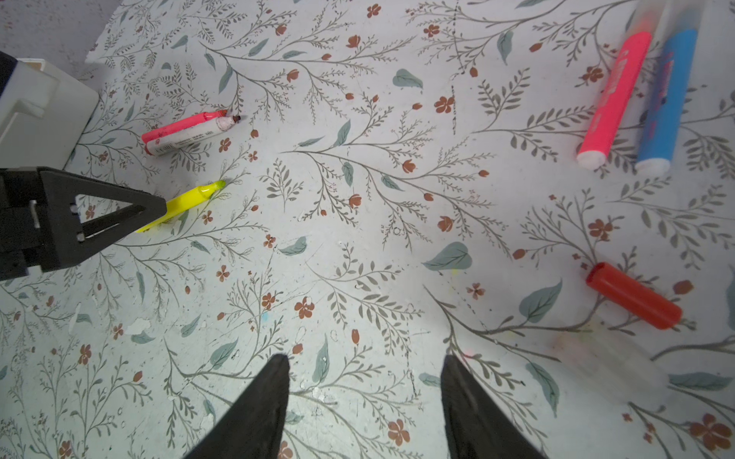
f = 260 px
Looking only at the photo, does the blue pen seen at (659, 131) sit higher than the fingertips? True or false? True.
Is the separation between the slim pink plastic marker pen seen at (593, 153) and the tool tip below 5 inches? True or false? False.
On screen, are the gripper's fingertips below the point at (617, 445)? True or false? False.
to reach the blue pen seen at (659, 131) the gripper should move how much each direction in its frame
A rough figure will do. 7 inches to the right, 2 inches up and 4 inches forward.
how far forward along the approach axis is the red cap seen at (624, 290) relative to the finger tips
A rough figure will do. 2 inches.
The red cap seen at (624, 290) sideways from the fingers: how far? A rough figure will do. 6 inches to the right.
